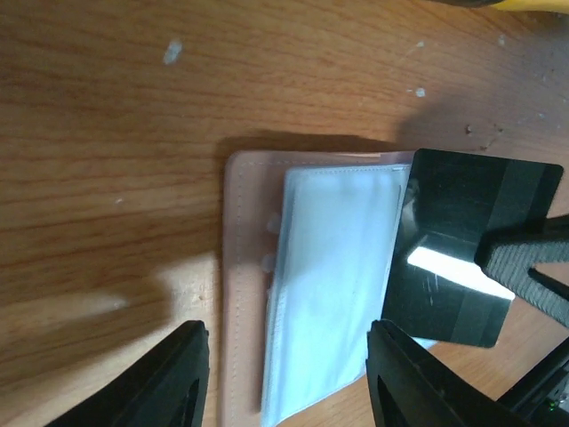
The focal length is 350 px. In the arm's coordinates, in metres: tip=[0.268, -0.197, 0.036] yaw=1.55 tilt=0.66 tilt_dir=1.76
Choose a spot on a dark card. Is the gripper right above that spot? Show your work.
Dark card: at (463, 197)
Going straight down, the gripper lands at: (238, 301)
Error right in the image ≈ 0.088 m
Error up in the image ≈ 0.026 m
Image right, in the arm's axes = (cos(yaw), sin(yaw)) = (cos(1.55), sin(1.55)) = (0.021, 1.000)
Image up, in the arm's axes = (-sin(yaw), cos(yaw)) = (-1.000, 0.021)
Move = error right × image right + error up × image up = 0.088 × (0.021, 1.000) + 0.026 × (-1.000, 0.021) = (-0.024, 0.089) m
Goal = tip + move = (0.268, -0.197) + (-0.024, 0.089) = (0.244, -0.108) m
Distance to move = √((-0.024)² + 0.089²) = 0.092 m
Lined up (within 0.02 m)? 0.092 ≥ 0.02, so no
